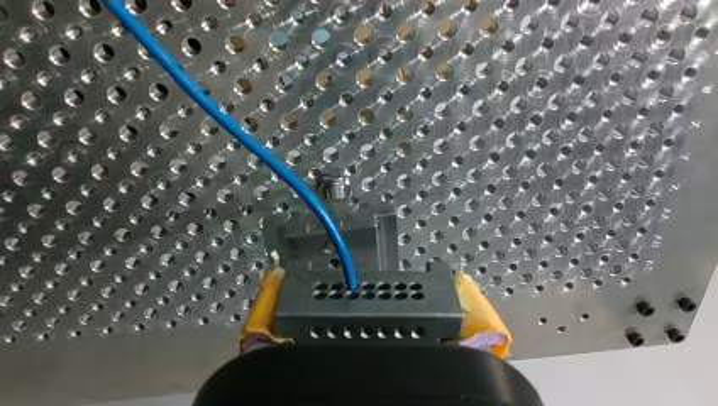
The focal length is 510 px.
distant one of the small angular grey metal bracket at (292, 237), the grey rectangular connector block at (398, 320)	the small angular grey metal bracket
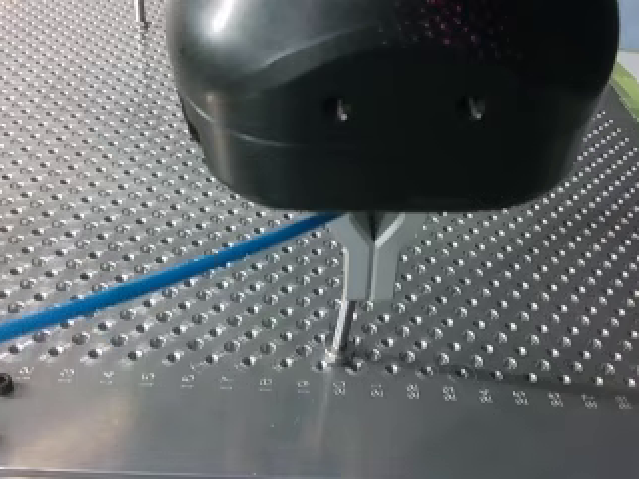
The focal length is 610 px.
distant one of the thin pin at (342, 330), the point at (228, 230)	the point at (228, 230)
